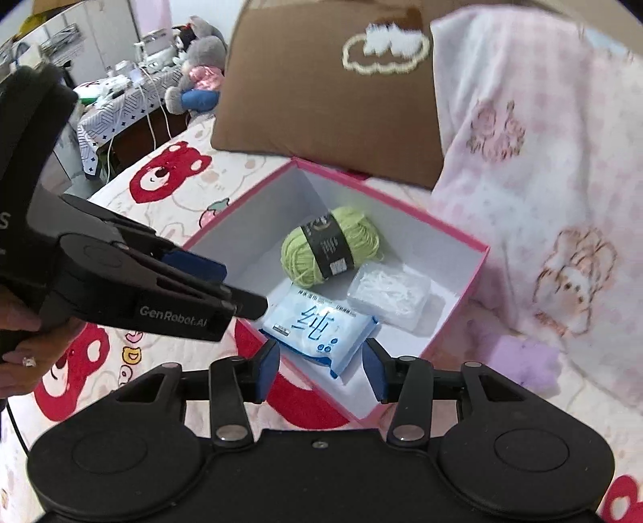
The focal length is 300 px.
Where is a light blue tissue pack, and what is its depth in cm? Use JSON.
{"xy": [322, 326], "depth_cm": 34.1}
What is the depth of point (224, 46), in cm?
88.7
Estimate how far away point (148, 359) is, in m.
0.365
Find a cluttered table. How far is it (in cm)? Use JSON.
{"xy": [121, 101], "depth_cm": 86.8}
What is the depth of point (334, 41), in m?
0.388
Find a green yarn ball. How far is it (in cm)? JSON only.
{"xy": [328, 243], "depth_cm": 35.0}
